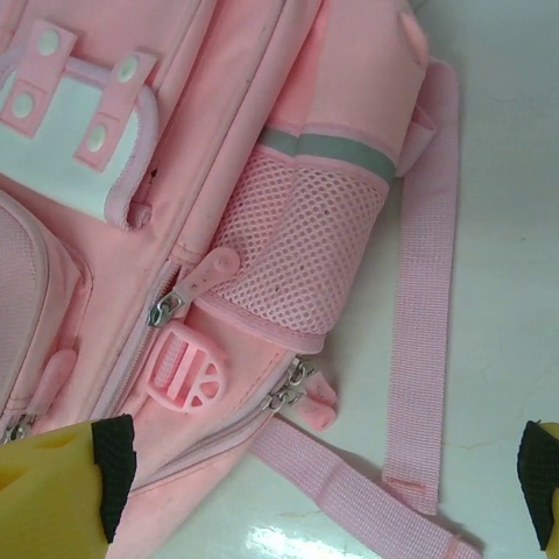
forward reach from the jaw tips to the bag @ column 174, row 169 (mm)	131
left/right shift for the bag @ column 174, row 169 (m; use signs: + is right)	-0.067
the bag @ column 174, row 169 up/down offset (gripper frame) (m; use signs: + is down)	-0.026
